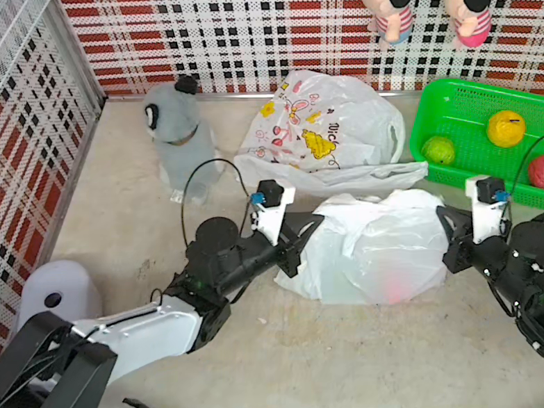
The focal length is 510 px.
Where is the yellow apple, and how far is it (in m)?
(506, 127), 1.088 m
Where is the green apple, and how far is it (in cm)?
(437, 149), 104.7 cm
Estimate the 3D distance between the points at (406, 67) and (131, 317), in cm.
90.1
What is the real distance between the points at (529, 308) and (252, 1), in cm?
79.4
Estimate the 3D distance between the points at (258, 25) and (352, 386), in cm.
75.1
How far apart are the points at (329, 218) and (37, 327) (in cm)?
43.8
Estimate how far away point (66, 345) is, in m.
0.486
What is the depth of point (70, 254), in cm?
97.8
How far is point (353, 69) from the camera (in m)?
1.253
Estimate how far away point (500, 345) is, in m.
0.863
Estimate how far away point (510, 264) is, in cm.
64.2
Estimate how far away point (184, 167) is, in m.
1.032
